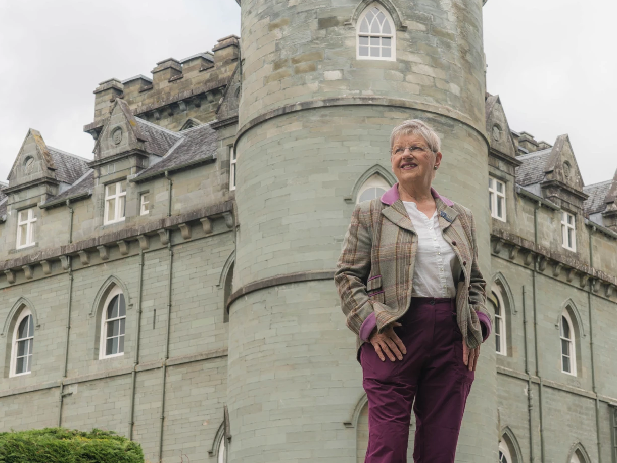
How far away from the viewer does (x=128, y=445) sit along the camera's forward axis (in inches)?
633

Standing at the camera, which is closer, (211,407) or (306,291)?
(306,291)

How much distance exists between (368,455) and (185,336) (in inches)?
775

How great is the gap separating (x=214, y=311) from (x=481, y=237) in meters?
6.62

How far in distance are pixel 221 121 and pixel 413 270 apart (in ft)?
67.1

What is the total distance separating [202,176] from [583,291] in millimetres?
10841

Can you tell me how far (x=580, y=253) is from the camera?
31500 mm

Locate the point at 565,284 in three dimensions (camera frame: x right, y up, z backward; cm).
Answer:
(677, -139, -3066)

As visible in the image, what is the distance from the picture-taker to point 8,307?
104 ft

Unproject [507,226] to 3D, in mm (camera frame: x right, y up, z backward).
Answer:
(4918, 134, -28936)

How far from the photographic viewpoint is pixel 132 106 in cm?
3750

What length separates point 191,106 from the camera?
118 ft

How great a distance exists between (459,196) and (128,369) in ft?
32.0

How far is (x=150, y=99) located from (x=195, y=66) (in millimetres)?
1940

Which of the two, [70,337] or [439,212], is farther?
[70,337]

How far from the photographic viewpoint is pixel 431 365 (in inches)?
301

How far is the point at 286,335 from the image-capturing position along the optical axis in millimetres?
21393

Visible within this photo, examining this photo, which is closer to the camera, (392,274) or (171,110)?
(392,274)

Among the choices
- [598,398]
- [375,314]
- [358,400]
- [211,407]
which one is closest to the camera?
[375,314]

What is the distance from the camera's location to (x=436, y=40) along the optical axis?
23066 millimetres

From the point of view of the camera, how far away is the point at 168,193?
2868cm

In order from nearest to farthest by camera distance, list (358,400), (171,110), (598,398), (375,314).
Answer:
(375,314) → (358,400) → (598,398) → (171,110)

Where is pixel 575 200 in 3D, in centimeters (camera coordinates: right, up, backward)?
(735, 85, -3204)
